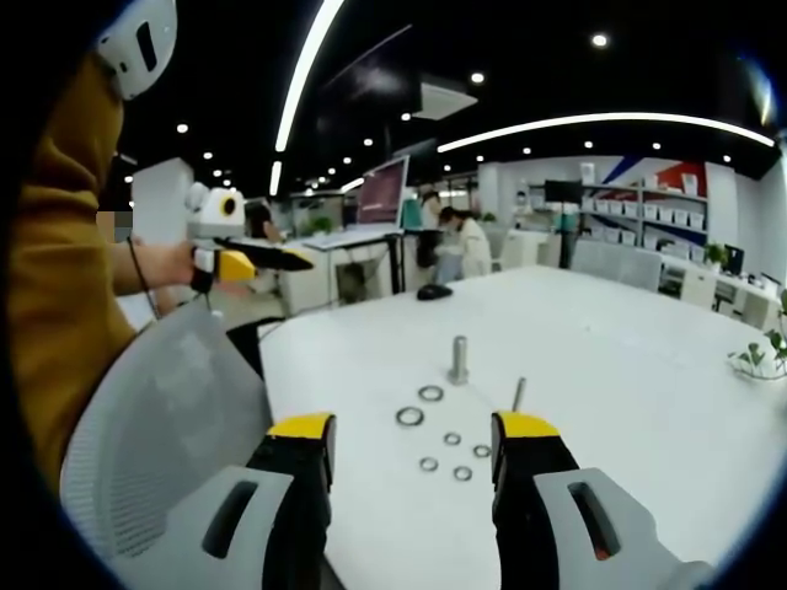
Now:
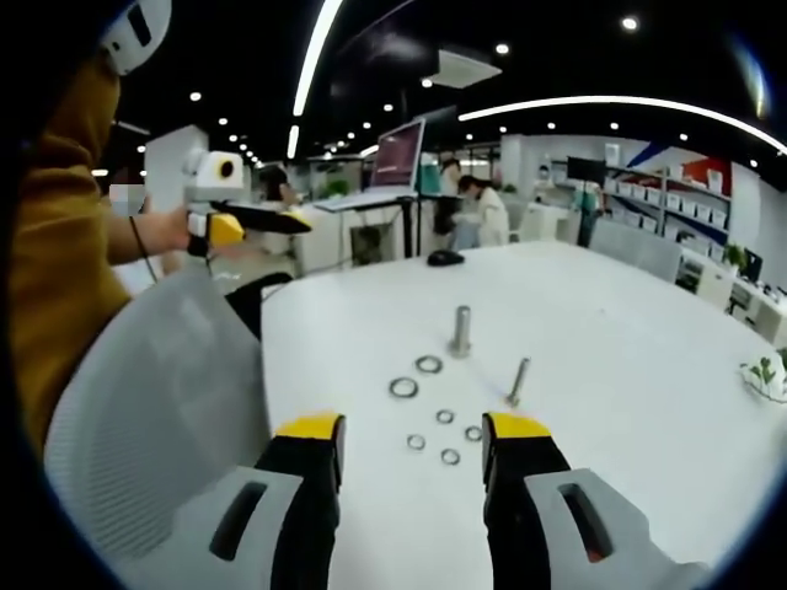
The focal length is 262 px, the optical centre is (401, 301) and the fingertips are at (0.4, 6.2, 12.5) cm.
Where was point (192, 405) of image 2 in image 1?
[199, 444]
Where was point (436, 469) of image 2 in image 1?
[448, 486]
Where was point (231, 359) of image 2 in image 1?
[235, 399]
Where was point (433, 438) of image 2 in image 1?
[443, 458]
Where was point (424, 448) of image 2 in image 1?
[436, 469]
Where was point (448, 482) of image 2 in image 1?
[459, 498]
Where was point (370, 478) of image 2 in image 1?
[385, 499]
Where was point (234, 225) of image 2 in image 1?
[244, 262]
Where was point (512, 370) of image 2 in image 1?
[510, 390]
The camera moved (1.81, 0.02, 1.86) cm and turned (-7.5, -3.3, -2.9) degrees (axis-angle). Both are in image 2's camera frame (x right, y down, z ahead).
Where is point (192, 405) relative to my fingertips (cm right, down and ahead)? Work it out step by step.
Same point in image 1: (199, 444)
Lens distortion: too large to triangulate
Depth by eye ≈ 17.9 cm
Right of the camera ≈ -20.4 cm
Down from the camera ≈ 10.2 cm
Offset = (right, down, depth) - fingertips = (-20.4, 10.2, 17.9) - (0.4, 6.2, 12.5) = (-20.8, 4.0, 5.4) cm
Between the fingers? no
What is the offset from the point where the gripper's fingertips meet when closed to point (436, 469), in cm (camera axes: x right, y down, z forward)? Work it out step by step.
Same point in image 1: (448, 486)
Lens distortion: too large to triangulate
Depth by eye ≈ 18.5 cm
Right of the camera ≈ 3.0 cm
Down from the camera ≈ 14.1 cm
Offset = (right, down, depth) - fingertips = (3.0, 14.1, 18.5) - (0.4, 6.2, 12.5) = (2.6, 7.9, 6.0) cm
Between the fingers? no
